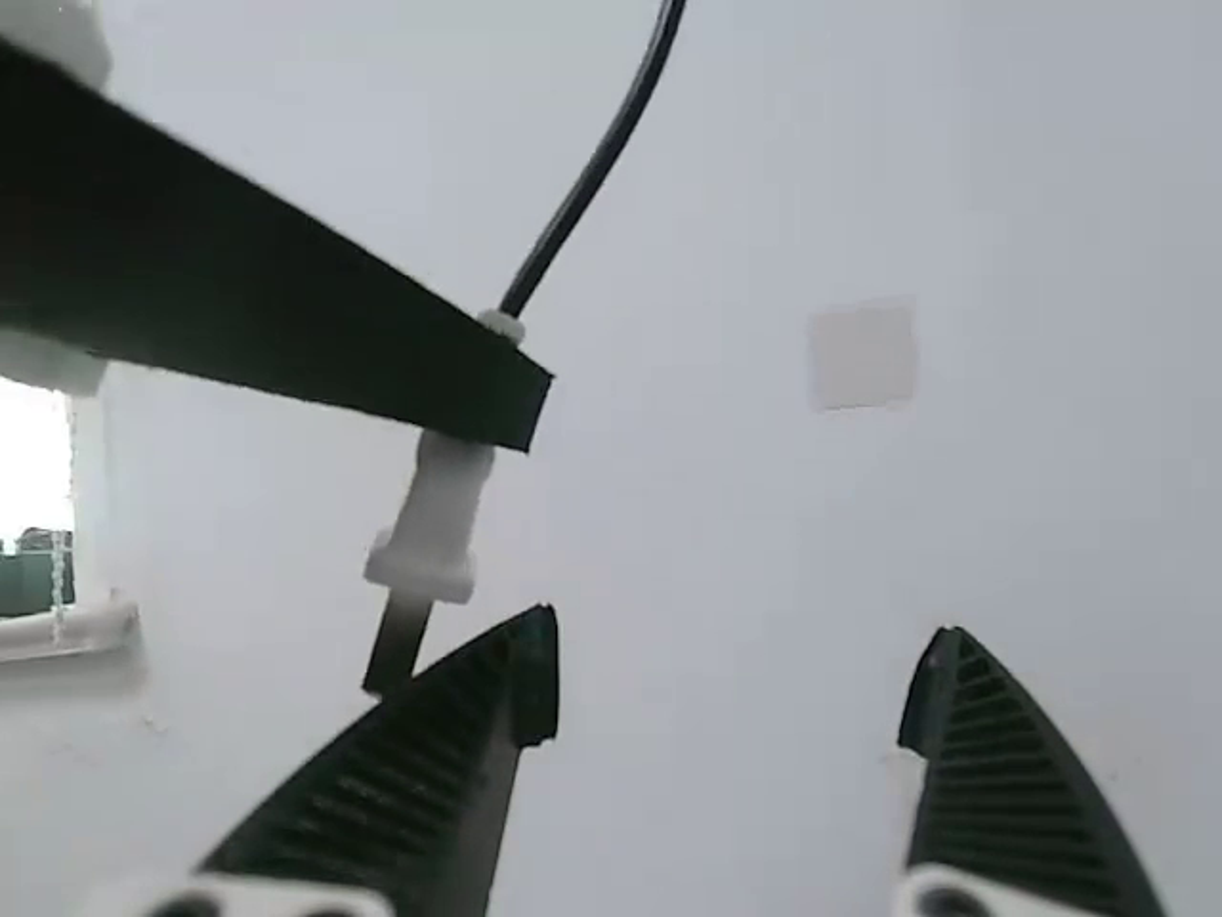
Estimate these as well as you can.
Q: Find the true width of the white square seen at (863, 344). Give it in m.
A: 0.052
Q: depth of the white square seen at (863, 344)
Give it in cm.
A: 45.9
